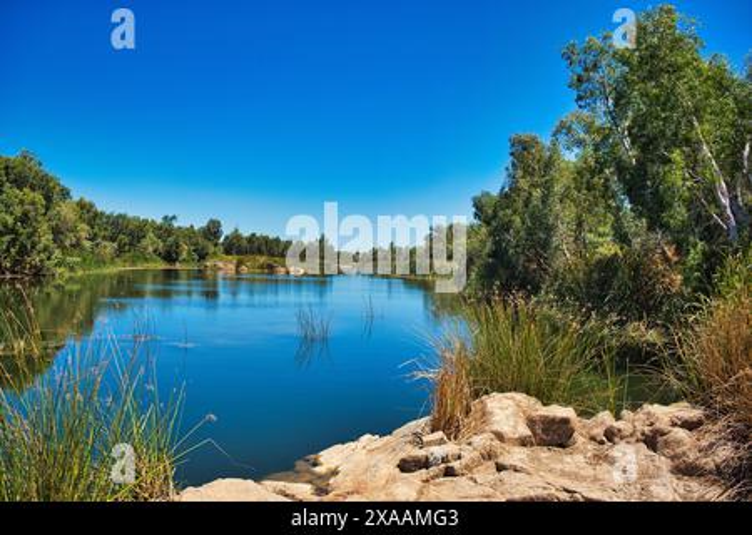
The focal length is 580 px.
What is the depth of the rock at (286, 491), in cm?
356.1
